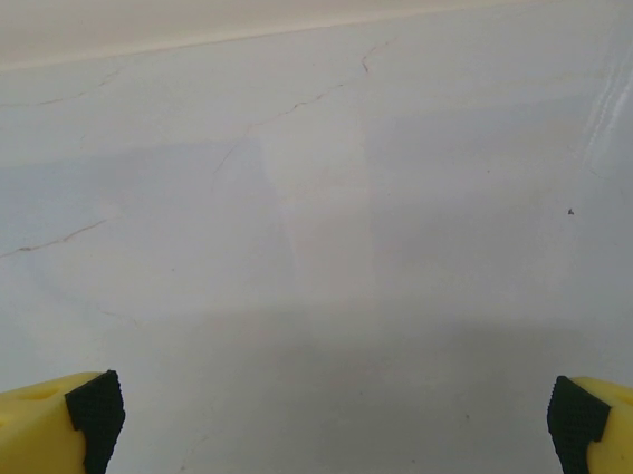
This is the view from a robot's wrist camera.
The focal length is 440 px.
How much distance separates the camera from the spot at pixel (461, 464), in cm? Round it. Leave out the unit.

15

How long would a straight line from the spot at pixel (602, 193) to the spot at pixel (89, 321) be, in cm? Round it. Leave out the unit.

26

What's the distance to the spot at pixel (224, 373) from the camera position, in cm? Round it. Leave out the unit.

18

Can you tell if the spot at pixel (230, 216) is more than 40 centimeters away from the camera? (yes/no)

no

